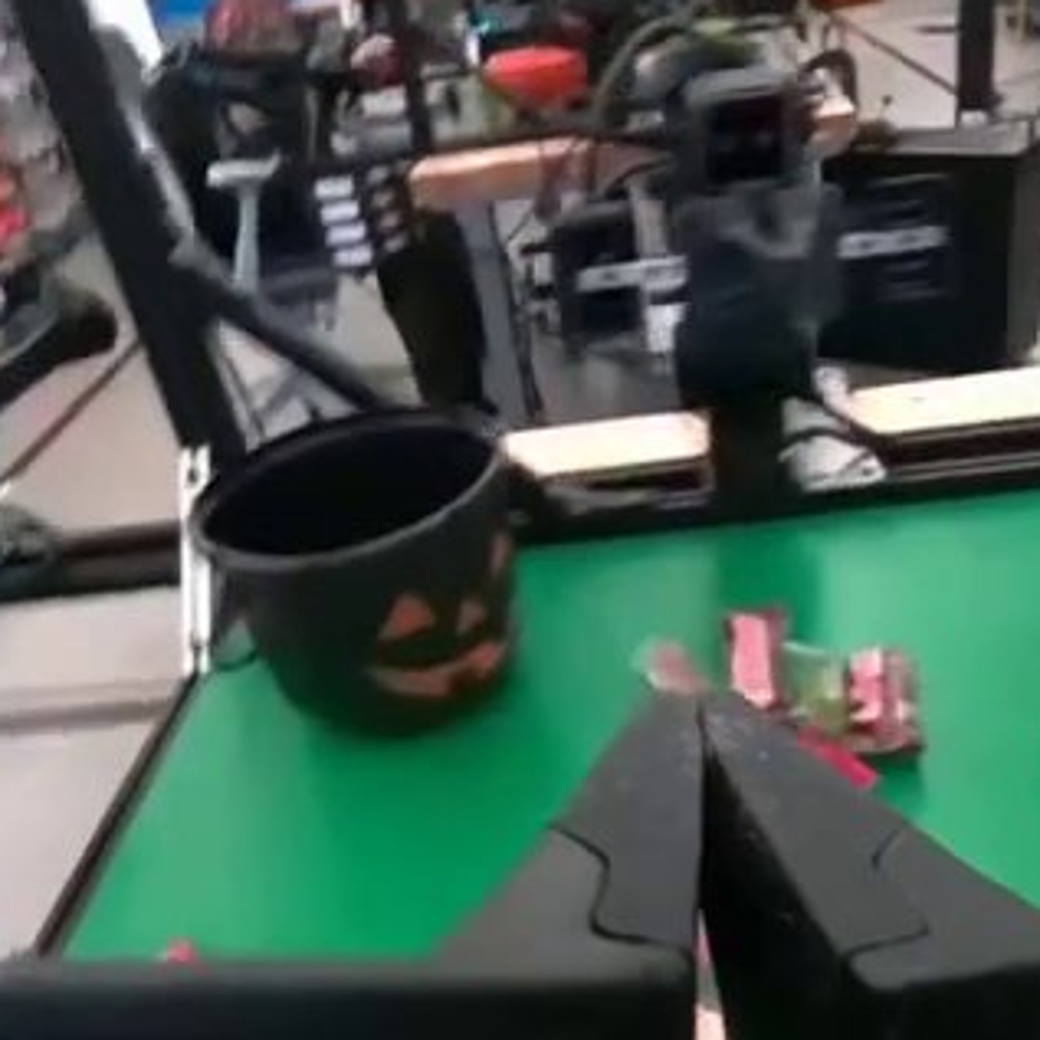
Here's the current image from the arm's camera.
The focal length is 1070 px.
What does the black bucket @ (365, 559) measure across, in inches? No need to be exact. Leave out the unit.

6

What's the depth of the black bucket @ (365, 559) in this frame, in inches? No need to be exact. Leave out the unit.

20

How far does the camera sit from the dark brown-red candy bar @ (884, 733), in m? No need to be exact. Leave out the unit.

0.50

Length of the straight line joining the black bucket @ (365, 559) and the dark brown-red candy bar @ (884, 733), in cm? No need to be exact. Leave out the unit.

26

